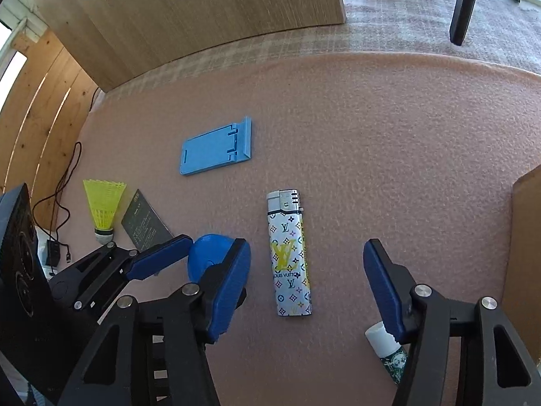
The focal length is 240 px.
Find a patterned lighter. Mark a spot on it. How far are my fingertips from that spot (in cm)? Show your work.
Where the fingertips would meet: at (307, 247), depth ~ 12.9 cm
Patterned lighter: at (289, 254), depth ~ 14.2 cm
Forward = object depth - fingertip depth = 14.2 - 12.9 = 1.3 cm
Right of the fingertips ~ -1.1 cm
Down from the fingertips ~ 0.8 cm
Straight-line distance = sqrt(forward**2 + right**2 + down**2) = sqrt(1.3**2 + (-1.1)**2 + 0.8**2) = 1.9 cm
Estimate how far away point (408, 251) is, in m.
0.130
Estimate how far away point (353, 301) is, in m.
0.131
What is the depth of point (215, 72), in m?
0.237
